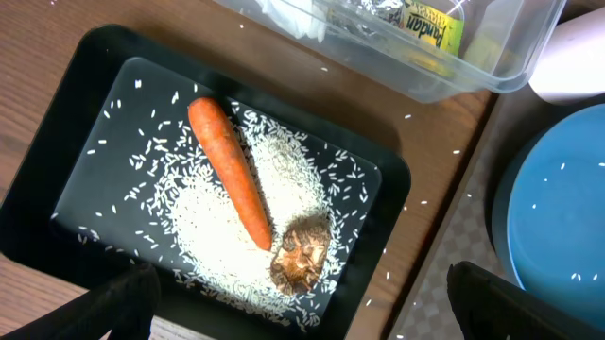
**Question:** How much is the width of the carrot seen at (x=209, y=121)?
**Answer:** It measures about 23 mm.

**Question:** Please, the length of the carrot seen at (x=209, y=121)?
**Answer:** 133 mm or so.

**Question:** Give me the range from the camera to the black tray seen at (x=34, y=245).
**Answer:** The camera is 243 mm from the black tray seen at (x=34, y=245).

**Question:** the depth at the carrot seen at (x=209, y=121)?
**Answer:** It's roughly 240 mm from the lens.

